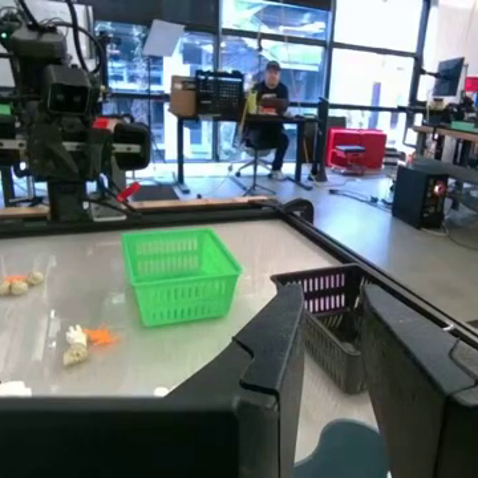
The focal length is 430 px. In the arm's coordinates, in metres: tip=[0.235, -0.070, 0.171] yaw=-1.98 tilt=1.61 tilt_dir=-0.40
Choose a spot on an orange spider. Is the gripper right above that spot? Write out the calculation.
Orange spider: pixel (102, 337)
Spot straight below the gripper: below the picture
Gap right in the picture ≈ -0.173 m
Gap up in the picture ≈ 0.239 m
Picture right, in the arm's axes = (cos(yaw), sin(yaw)) = (cos(-1.98), sin(-1.98)) = (-0.398, -0.917)
Picture up, in the arm's axes = (-sin(yaw), cos(yaw)) = (0.917, -0.398)
Move = gap right × picture right + gap up × picture up = -0.173 × (-0.398, -0.917) + 0.239 × (0.917, -0.398) = (0.288, 0.064) m
New position = tip + move = (0.235, -0.070) + (0.288, 0.064) = (0.523, -0.006) m
Distance to move = √(0.288² + 0.064²) = 0.295 m
Lined up (within 0.02 m)? 0.295 ≥ 0.02, so no
